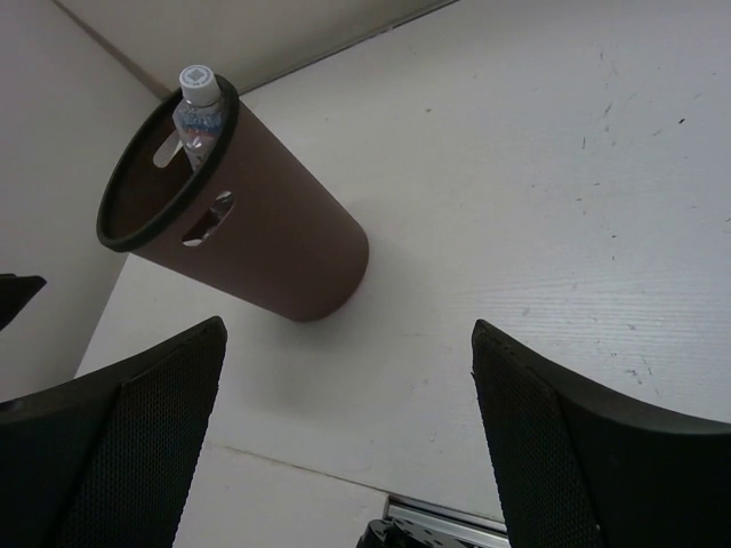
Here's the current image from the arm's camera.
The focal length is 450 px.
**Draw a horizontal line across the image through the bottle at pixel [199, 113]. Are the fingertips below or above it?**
Below.

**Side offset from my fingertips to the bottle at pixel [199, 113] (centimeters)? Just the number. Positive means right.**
-14.5

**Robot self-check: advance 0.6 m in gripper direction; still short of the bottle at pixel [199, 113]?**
No.

